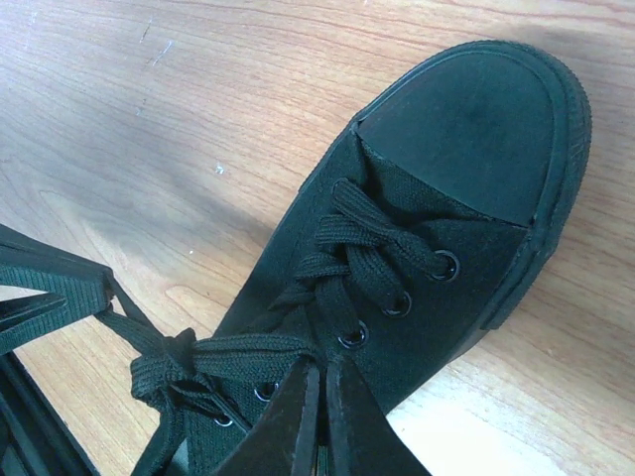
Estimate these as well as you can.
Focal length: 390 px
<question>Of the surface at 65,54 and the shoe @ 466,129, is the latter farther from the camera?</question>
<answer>no</answer>
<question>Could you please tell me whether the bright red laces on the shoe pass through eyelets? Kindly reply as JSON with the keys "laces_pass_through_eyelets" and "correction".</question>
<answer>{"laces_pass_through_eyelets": true, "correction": "The laces are not bright red; they are a dark colour, much like the shoe itself."}</answer>
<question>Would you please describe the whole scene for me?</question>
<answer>A shoe with a rounded toe rests on a flat surface, seen from above. Its laces run through metal-rimmed eyelets, and a gripper at the left holds part of the lacing near a loose knot. Another dark gripper reaches in from the bottom edge.</answer>
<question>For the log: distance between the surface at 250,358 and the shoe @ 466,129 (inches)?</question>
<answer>3.7</answer>
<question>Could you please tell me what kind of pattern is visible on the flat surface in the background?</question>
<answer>A wood grain pattern.</answer>
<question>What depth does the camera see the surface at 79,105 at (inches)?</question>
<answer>11.8</answer>
